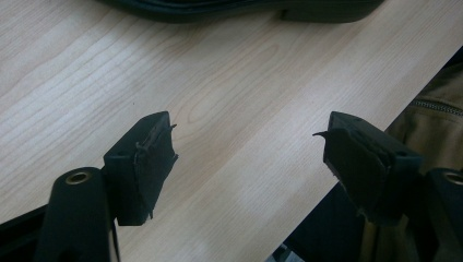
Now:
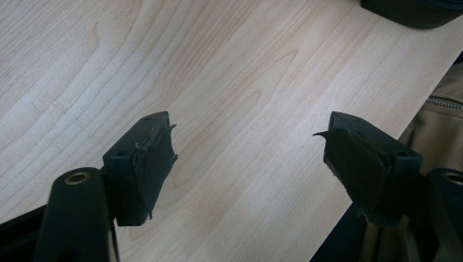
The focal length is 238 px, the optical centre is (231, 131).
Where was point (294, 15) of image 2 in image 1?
out of view
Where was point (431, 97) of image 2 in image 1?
[422, 100]
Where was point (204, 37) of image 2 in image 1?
out of view
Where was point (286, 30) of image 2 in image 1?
out of view
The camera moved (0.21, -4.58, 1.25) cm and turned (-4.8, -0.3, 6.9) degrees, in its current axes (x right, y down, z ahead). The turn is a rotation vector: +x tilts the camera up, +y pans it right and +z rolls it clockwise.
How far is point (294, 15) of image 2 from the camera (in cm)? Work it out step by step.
In image 1: out of view, so can't triangulate
Estimated depth ≈ 20.8 cm
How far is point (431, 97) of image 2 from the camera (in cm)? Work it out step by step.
In image 1: (422, 100)
Lens distortion: small
Corrected for the turn = (422, 100) rotated by (4.8, 0.3, -6.9) degrees = (421, 56)
Shift in y = 56 - 97 = -41 px
Pixels from centre = 56 - 131 = -75 px
Depth = (focal length · move down - pixels from centre · move ahead) / shift = (238 · (-4.58) - (-75) · 1.25) / (-41) = (-1090.04 - (-93.75)) / (-41) = -996.29 / (-41) = 24.3 cm
